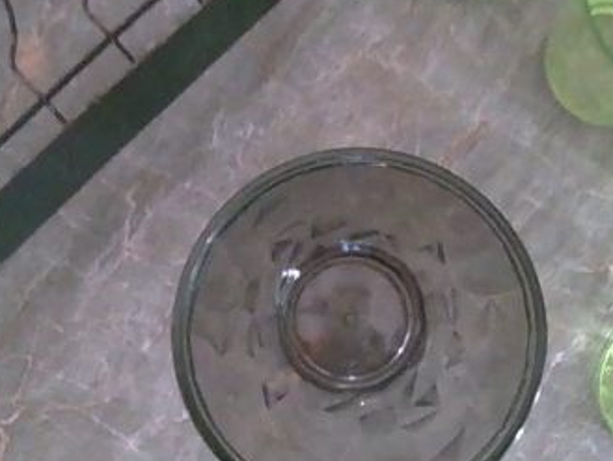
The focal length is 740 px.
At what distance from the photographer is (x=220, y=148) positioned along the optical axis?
30.8 cm

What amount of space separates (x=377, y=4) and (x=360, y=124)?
0.05m

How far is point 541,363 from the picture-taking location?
160 mm

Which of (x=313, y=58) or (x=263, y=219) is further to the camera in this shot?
(x=313, y=58)

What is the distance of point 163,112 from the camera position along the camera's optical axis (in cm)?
31.1

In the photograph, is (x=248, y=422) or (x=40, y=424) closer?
(x=248, y=422)

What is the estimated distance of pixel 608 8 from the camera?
30.3cm

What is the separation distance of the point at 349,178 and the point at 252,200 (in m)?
0.02

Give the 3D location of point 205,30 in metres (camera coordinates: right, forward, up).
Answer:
(-0.035, 0.261, 0.070)

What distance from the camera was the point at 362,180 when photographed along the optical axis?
0.550 feet

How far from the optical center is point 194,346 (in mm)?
163

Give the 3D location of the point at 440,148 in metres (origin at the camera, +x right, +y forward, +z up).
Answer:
(0.056, 0.304, 0.034)

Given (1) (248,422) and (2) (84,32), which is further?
(2) (84,32)

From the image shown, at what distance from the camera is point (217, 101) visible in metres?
0.31

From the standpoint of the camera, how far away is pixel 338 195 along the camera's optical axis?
0.17 meters

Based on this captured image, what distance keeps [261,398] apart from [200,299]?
0.086ft

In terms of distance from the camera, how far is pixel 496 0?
1.015 feet

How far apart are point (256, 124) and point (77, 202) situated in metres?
0.08

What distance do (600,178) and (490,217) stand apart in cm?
16.0

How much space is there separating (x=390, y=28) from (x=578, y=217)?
4.40 inches

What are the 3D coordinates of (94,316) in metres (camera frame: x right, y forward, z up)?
(-0.086, 0.304, -0.035)
